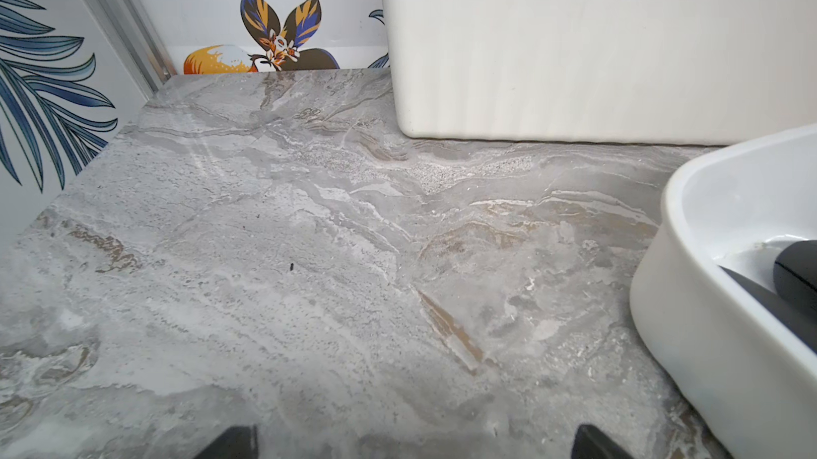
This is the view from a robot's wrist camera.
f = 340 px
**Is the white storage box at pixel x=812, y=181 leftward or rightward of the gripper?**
Going by the photo, right.

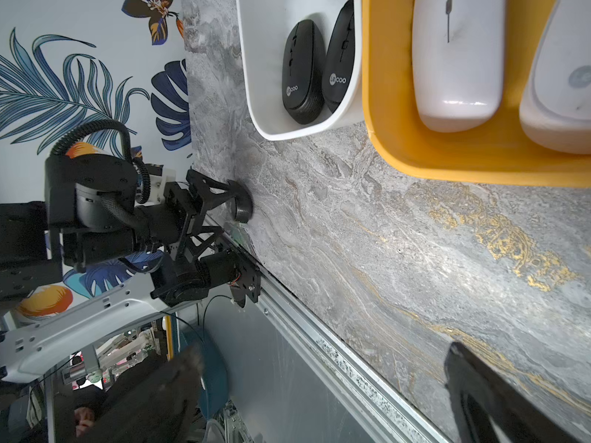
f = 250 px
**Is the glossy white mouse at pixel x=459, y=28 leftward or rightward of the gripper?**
Going by the photo, right.

